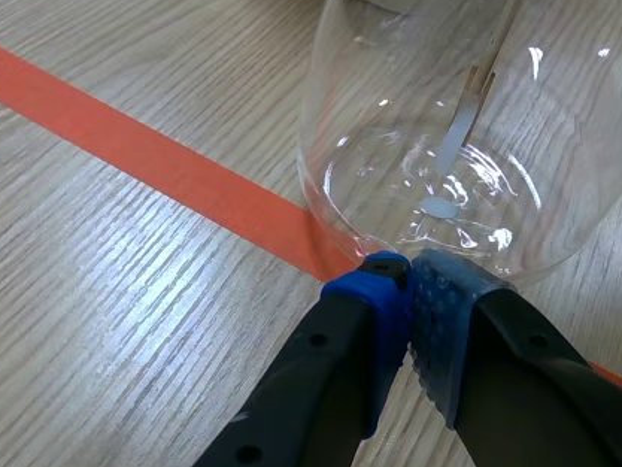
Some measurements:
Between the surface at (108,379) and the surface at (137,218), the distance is 50 millimetres.
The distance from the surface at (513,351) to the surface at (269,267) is 99 millimetres.
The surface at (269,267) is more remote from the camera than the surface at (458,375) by 71 millimetres.
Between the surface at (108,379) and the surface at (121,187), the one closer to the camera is the surface at (108,379).
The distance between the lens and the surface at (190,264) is 172 millimetres.
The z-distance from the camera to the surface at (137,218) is 180 millimetres.
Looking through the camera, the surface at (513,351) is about 84 millimetres away.
